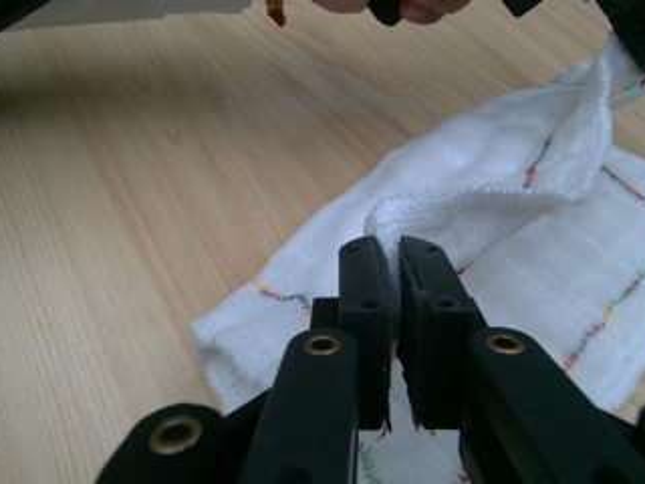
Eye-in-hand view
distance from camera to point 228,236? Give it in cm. 21.4 centimeters
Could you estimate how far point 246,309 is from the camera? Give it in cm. 19.2 centimeters
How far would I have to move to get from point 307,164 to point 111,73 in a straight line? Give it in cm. 13.4 centimeters
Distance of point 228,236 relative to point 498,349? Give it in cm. 16.5 centimeters
